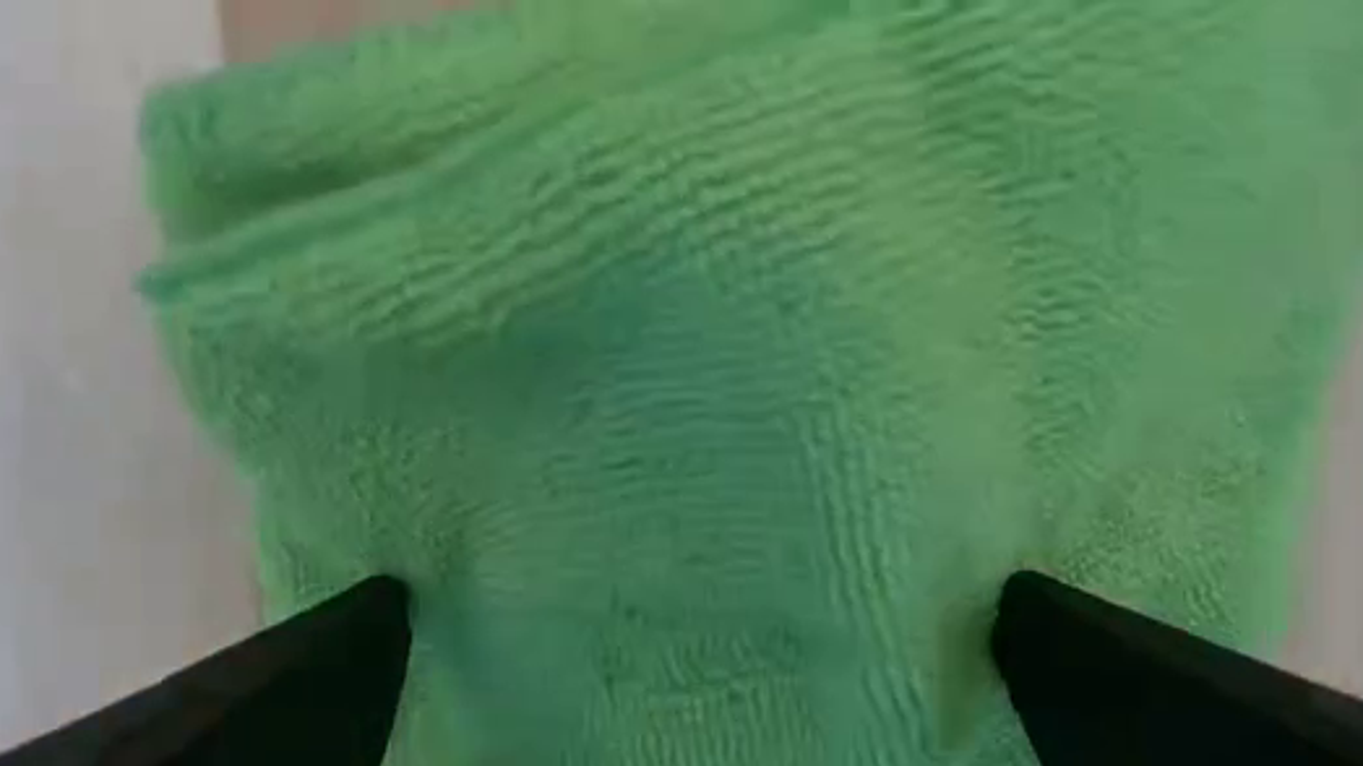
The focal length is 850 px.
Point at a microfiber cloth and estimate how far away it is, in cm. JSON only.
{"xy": [717, 446], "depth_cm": 10.6}
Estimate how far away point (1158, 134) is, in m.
0.108
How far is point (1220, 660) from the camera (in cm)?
7.7
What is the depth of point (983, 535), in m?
0.113
